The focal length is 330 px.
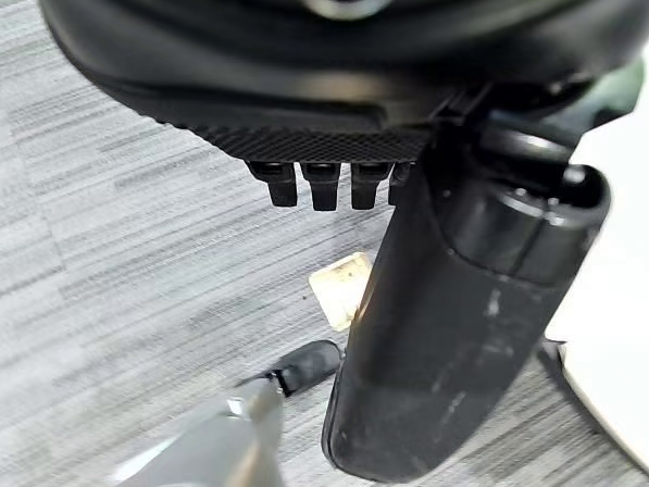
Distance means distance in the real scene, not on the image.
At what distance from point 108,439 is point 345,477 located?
1.261ft

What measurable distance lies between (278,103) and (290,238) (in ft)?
1.795

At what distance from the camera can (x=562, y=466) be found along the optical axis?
0.536 m

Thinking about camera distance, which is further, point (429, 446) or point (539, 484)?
point (539, 484)

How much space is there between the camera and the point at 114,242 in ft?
1.947

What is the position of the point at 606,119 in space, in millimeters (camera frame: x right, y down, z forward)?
(41, -18, 47)

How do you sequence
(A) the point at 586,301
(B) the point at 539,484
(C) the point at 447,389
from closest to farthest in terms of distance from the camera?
(C) the point at 447,389, (A) the point at 586,301, (B) the point at 539,484

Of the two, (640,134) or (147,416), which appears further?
(147,416)

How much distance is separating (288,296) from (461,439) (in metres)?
0.525

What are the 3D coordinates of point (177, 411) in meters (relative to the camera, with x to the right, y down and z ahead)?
(-0.235, 0.270, 0.538)

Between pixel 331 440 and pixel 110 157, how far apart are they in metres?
0.691

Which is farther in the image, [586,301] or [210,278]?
[210,278]

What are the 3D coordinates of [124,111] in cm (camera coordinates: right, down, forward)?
(-36.1, -23.8, 64.3)

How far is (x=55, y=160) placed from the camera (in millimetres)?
622

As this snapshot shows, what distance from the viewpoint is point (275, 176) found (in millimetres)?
126

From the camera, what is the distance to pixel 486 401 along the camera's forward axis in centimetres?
5.8

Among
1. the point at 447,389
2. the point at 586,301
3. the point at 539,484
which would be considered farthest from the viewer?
the point at 539,484

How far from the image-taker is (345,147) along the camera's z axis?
8.1cm

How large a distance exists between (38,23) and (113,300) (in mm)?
557

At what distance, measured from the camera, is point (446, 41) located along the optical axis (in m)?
0.042

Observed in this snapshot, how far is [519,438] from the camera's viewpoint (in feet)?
1.781

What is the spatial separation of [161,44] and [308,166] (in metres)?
0.079

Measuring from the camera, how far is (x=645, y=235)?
0.226 m
